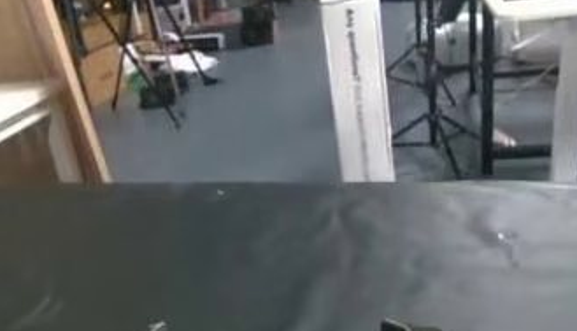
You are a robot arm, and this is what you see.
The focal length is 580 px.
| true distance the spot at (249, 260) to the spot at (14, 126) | 0.9 m |
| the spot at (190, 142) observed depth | 3.2 m |
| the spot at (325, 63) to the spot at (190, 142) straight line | 1.5 m |
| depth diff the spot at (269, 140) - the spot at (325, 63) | -1.3 m |
